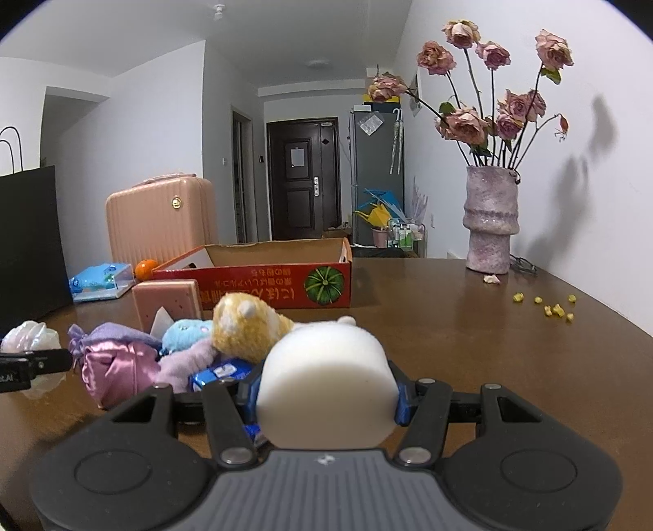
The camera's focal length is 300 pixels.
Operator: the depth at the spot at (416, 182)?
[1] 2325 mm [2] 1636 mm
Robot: [1]
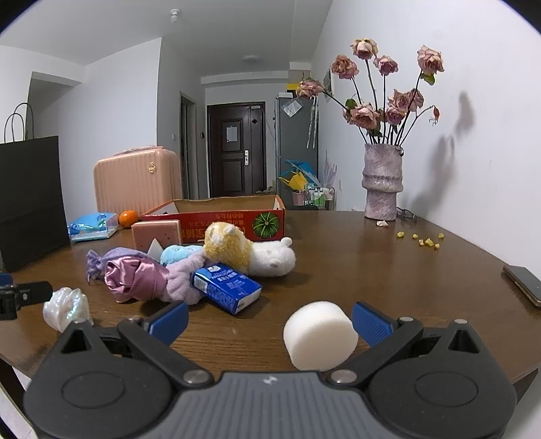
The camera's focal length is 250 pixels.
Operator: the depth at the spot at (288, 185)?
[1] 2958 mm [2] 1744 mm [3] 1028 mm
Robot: [1]
